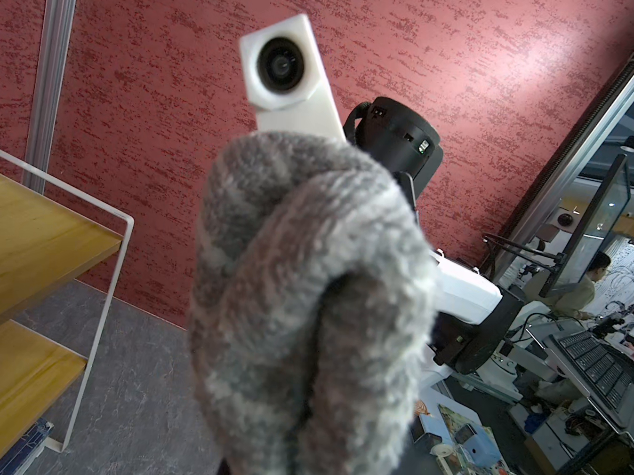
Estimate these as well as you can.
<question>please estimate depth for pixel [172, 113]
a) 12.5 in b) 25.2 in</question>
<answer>b) 25.2 in</answer>
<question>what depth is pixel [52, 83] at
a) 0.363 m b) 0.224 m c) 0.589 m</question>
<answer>c) 0.589 m</answer>
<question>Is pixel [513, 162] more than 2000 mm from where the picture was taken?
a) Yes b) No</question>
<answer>b) No</answer>
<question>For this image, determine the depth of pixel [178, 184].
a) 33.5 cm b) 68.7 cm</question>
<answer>b) 68.7 cm</answer>
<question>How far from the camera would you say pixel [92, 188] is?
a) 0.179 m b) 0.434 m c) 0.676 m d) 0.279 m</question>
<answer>c) 0.676 m</answer>
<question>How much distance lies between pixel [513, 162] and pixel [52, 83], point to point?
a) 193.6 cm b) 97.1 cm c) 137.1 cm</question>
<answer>b) 97.1 cm</answer>
